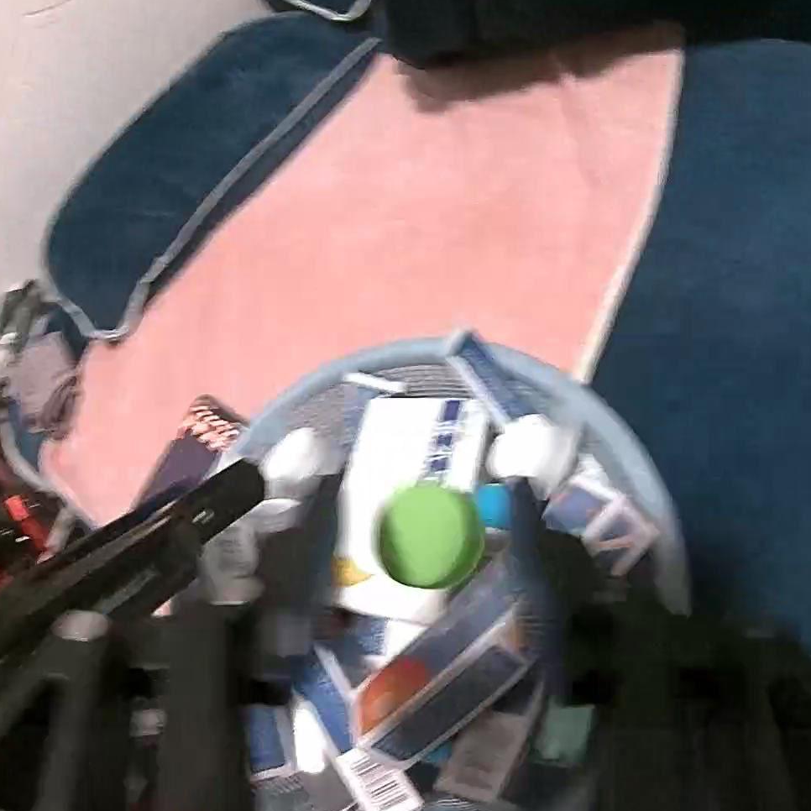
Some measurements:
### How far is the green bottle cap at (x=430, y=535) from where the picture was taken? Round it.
11 centimetres

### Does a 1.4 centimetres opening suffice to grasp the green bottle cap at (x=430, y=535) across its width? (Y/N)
N

